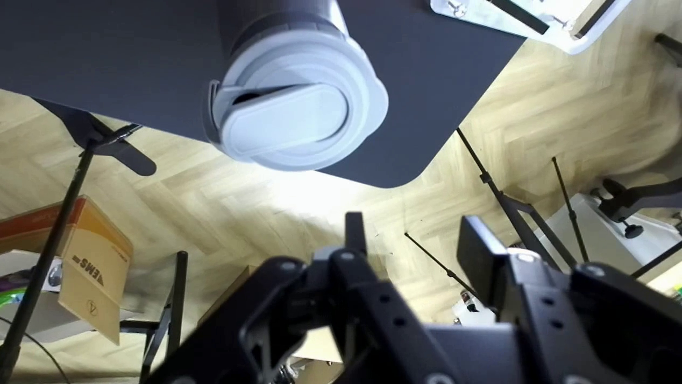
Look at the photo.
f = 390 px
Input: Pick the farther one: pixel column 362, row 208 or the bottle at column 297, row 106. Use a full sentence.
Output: As for pixel column 362, row 208 and the bottle at column 297, row 106, the farther away is pixel column 362, row 208.
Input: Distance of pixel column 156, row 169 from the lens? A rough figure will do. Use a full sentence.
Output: The camera sees pixel column 156, row 169 at a depth of 139 cm.
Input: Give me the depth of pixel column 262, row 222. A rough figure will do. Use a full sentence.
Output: The camera sees pixel column 262, row 222 at a depth of 167 cm.
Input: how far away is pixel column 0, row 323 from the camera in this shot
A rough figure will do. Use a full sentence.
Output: Pixel column 0, row 323 lies at roughly 131 cm from the camera.
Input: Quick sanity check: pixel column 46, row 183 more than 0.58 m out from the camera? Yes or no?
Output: yes
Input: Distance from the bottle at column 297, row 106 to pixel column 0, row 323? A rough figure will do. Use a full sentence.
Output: The Euclidean distance from pixel column 0, row 323 to the bottle at column 297, row 106 measures 163 cm.
